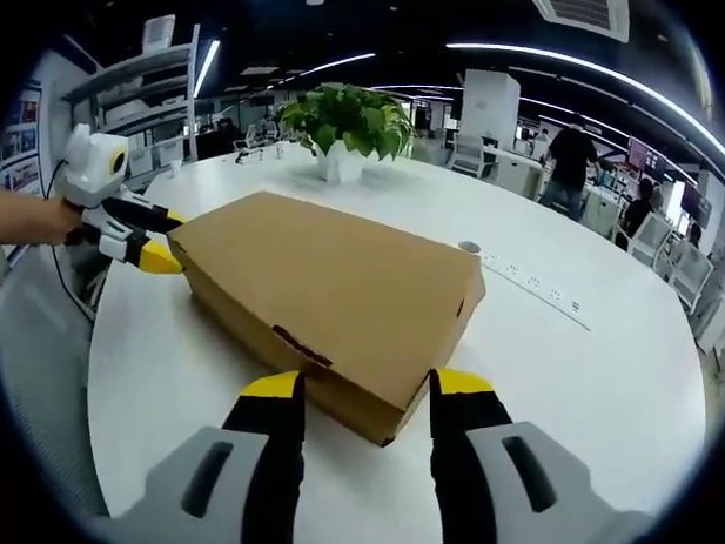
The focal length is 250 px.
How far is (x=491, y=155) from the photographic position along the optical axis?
104.57 inches

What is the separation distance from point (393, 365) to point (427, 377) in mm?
17

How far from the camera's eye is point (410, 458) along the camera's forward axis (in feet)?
0.462

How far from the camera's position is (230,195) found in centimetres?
60.0

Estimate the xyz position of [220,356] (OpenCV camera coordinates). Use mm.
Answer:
(-139, 84, 204)

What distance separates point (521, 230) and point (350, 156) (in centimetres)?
49.0

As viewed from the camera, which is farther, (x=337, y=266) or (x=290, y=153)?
(x=290, y=153)

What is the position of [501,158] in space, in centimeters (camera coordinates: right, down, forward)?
(165.8, -135.3, 239.6)

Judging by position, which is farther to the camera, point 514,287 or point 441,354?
point 514,287

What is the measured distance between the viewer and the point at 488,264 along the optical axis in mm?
356

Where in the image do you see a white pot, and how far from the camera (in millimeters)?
(343, 166), 653 millimeters

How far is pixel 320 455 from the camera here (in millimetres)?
142

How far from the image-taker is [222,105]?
4.874 m

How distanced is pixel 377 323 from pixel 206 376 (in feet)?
0.583

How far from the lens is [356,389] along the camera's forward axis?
0.337 ft

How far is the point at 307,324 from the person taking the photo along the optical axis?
0.127 m

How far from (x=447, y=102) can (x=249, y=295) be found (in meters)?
6.698

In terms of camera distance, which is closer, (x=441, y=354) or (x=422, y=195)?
(x=441, y=354)
